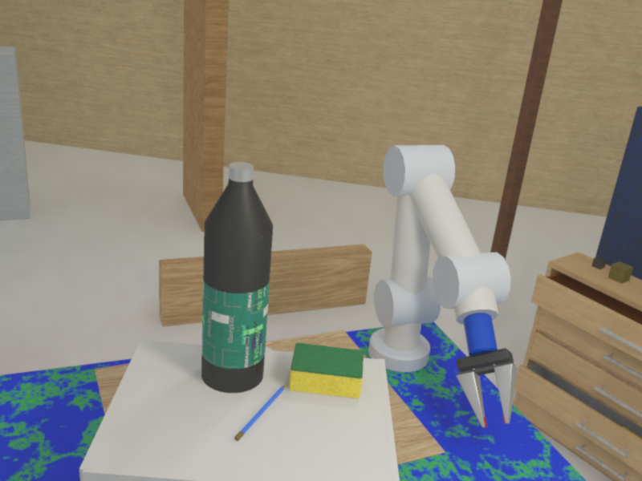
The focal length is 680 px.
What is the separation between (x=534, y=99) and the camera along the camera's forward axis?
7.447 feet

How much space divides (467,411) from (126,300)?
1834 mm

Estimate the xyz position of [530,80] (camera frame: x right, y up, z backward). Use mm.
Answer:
(696, 531, -2265)

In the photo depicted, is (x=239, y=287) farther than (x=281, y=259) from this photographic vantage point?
No

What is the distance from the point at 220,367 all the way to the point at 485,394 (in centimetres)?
60.2

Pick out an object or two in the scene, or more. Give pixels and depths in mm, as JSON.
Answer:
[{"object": "bottle", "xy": [236, 285], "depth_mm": 863}, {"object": "pencil", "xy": [258, 414], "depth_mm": 885}, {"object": "sponge", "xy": [327, 370], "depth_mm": 929}]

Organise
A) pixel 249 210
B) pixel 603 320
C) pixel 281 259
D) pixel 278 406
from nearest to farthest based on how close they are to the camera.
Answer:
pixel 249 210
pixel 278 406
pixel 603 320
pixel 281 259

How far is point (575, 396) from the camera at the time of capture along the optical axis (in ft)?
7.20

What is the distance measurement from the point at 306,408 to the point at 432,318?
479 millimetres

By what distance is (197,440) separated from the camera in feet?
2.75

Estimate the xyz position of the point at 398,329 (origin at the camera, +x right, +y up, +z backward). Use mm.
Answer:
(151, -174, -1330)

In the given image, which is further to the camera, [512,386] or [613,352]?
[613,352]

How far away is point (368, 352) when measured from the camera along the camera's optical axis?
1388 mm

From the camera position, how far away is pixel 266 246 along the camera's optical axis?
34.06 inches

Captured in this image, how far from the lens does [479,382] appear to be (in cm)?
111.7

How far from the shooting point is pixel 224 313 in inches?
34.66

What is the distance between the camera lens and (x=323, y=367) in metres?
0.94

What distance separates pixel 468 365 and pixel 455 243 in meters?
0.21
